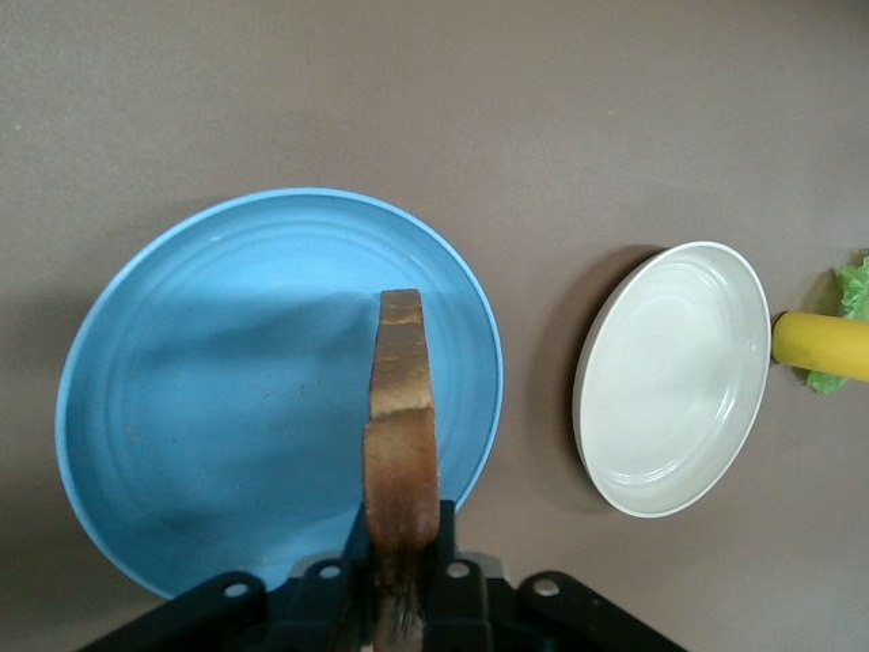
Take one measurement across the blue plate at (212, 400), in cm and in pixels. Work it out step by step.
True span ≈ 19.3 cm
Opposite edges: (62, 478), (481, 289)
Apparent span = sqrt((481 - 62)^2 + (478 - 289)^2) = 460 px
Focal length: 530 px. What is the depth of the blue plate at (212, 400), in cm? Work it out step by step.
Depth = focal length * true span / apparent span = 530 * 19.3 / 460 = 22.2 cm
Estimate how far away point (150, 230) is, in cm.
21.6
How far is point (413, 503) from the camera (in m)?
0.122
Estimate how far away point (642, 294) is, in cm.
35.8
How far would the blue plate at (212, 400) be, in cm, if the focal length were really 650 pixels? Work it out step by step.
Depth = focal length * true span / apparent span = 650 * 19.3 / 460 = 27.3 cm
